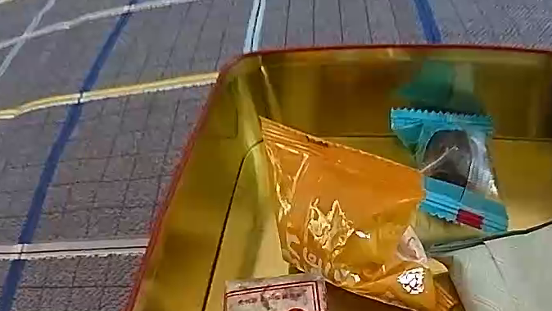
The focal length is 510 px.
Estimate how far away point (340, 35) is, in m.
0.280
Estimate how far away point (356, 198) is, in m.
0.151
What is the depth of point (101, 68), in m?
0.294
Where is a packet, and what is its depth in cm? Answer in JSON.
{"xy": [346, 206], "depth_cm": 15.3}
